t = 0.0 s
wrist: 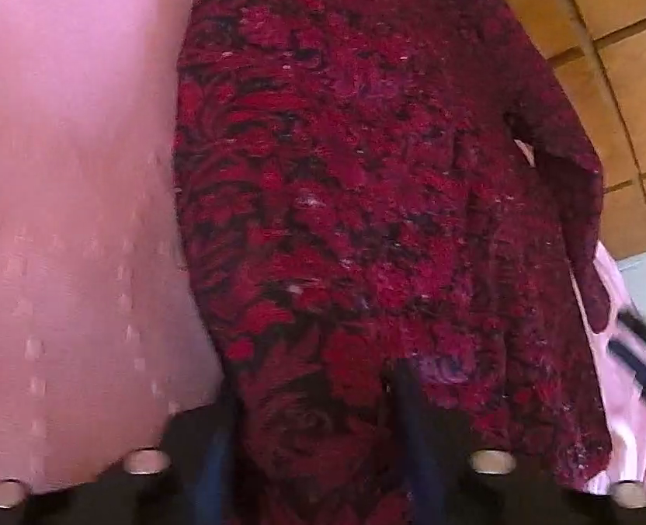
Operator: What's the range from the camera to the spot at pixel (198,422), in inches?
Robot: 3.5
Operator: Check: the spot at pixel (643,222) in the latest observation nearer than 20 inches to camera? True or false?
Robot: false
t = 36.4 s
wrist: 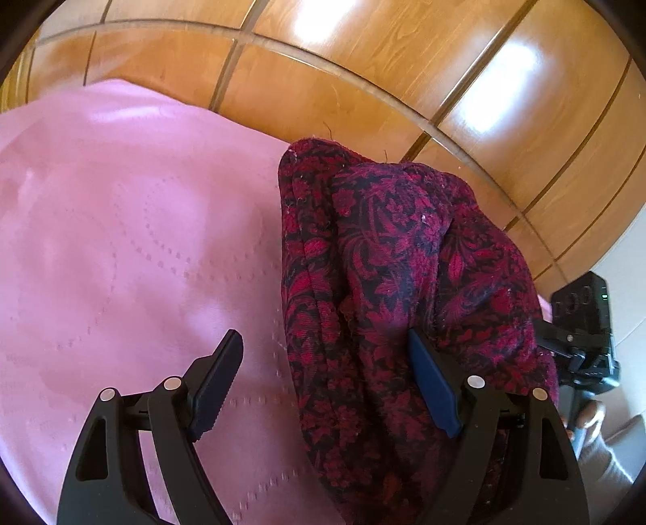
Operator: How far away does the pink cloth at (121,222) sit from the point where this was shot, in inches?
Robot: 5.6
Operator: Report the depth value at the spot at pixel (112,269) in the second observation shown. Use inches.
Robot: 4.8
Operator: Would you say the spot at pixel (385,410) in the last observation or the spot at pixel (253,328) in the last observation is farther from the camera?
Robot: spot at pixel (253,328) in the last observation
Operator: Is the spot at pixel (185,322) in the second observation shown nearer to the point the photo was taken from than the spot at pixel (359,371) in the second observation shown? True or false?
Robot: false
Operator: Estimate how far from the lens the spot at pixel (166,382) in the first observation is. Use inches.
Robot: 4.0
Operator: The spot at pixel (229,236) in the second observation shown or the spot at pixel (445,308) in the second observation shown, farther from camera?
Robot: spot at pixel (229,236) in the second observation shown
